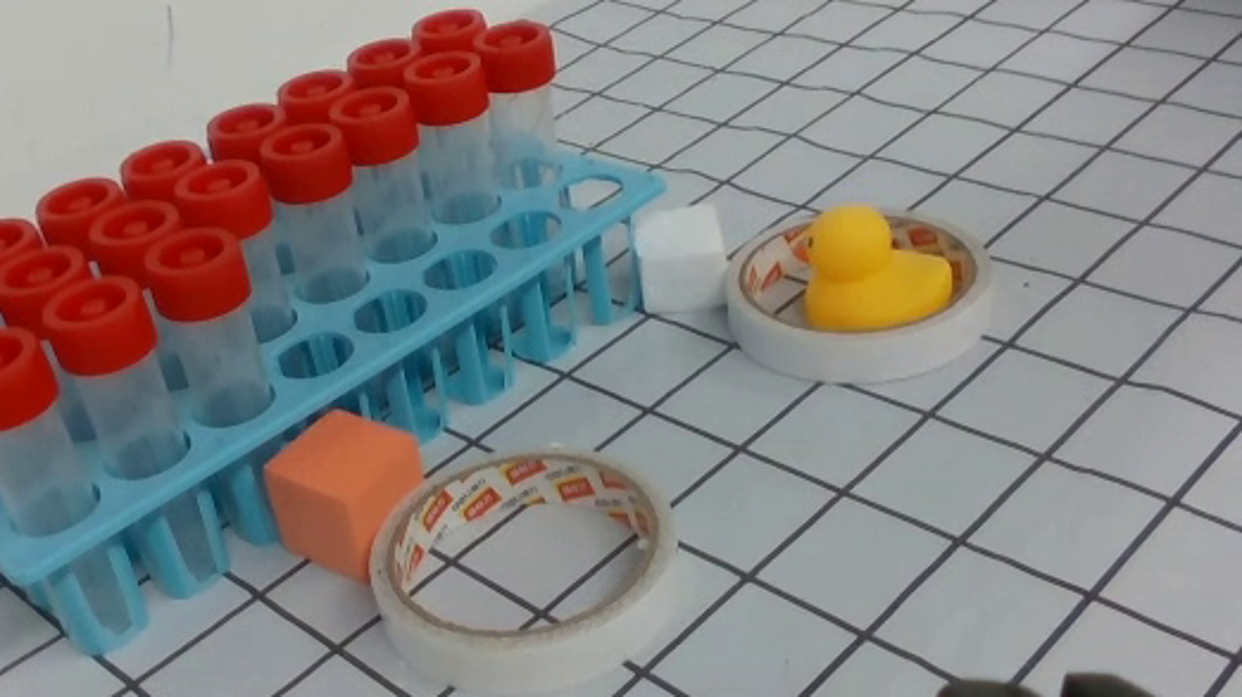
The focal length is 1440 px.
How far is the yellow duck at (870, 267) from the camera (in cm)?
49.8
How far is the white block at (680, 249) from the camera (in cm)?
56.5
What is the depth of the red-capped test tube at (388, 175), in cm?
50.2
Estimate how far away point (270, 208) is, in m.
0.466
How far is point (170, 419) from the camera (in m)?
0.434
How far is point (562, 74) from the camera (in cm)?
76.4
